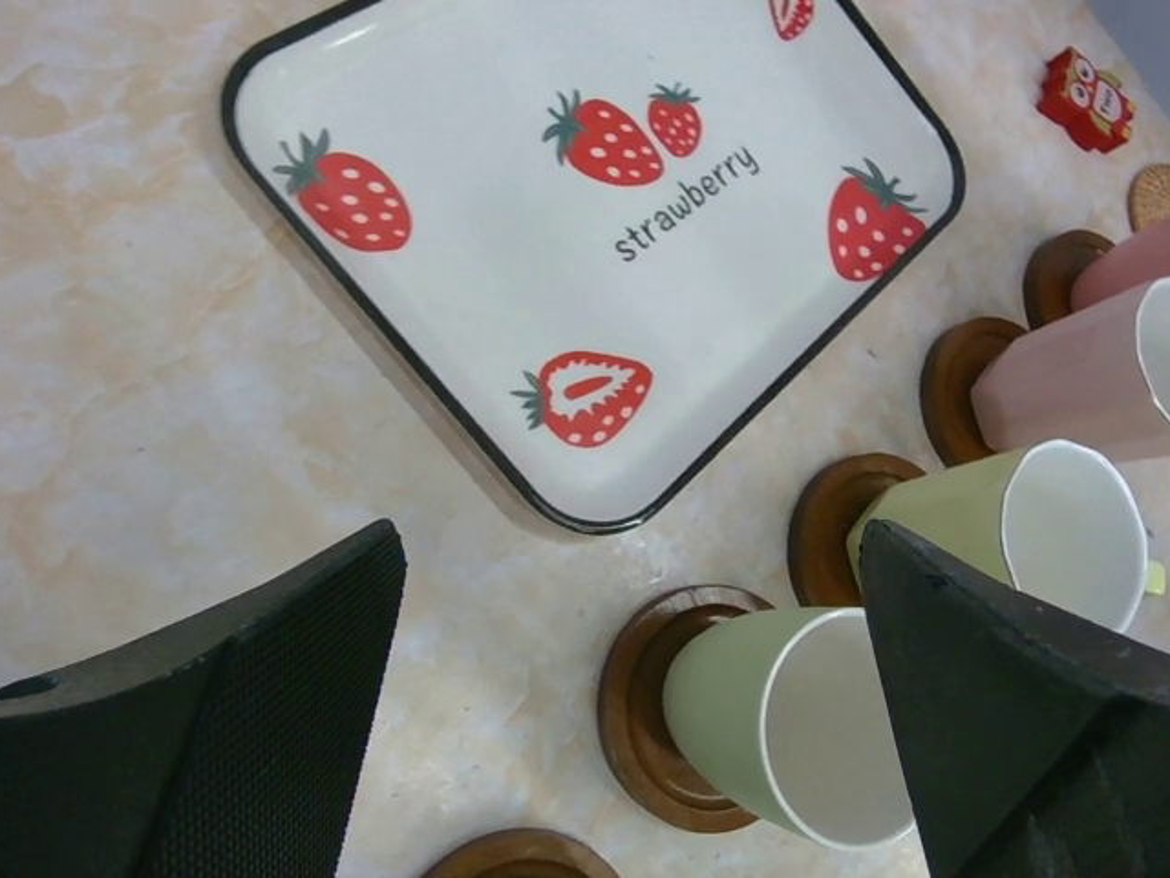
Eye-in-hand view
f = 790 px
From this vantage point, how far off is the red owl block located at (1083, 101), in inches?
21.3 in
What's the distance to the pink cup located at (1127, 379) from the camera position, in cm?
35.5 cm
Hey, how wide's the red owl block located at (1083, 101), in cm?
7.5 cm
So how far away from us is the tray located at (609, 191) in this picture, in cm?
40.2 cm
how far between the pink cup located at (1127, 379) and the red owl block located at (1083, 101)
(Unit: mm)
291 mm
